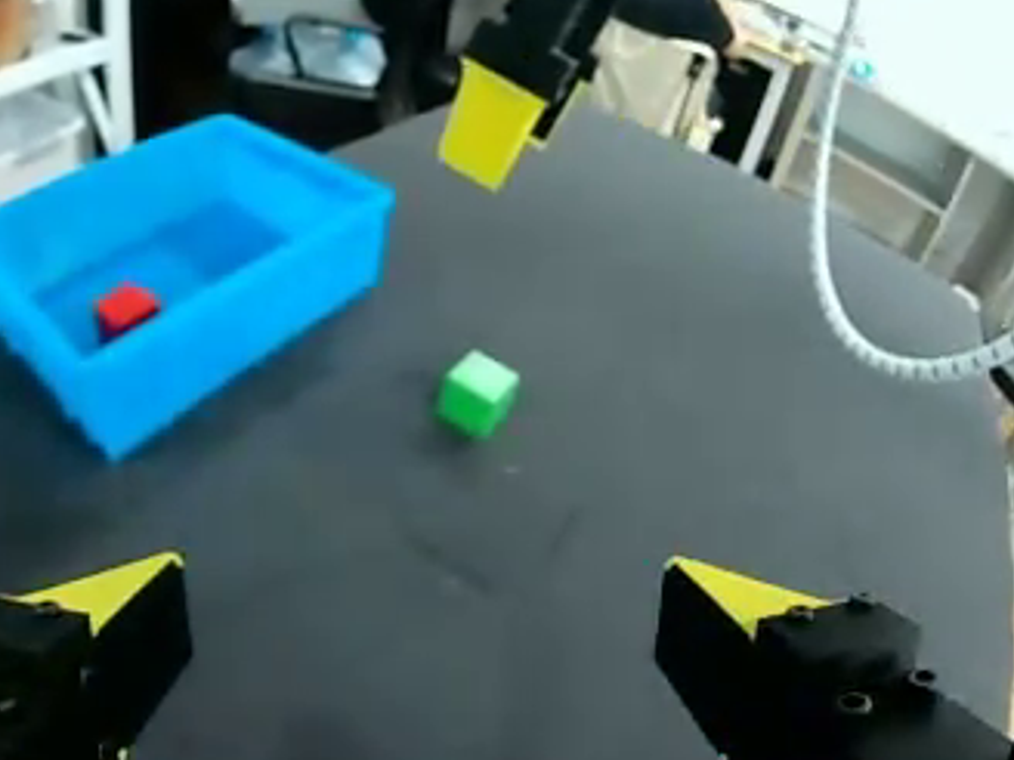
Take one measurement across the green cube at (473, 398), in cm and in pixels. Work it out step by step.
True size ≈ 4.0 cm
Edges: (458, 426), (495, 362)
Size in the image = √((495 − 458)² + (426 − 362)²) = 74 px
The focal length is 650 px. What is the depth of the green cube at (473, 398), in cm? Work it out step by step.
Distance from the camera = focal length × true size ÷ size in the image = 650 × 4.0 ÷ 74 = 35.1 cm
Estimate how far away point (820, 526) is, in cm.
33.2
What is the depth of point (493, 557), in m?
0.296
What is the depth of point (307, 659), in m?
0.242
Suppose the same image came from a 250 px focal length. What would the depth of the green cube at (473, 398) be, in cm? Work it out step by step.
Distance from the camera = focal length × true size ÷ size in the image = 250 × 4.0 ÷ 74 = 13.5 cm
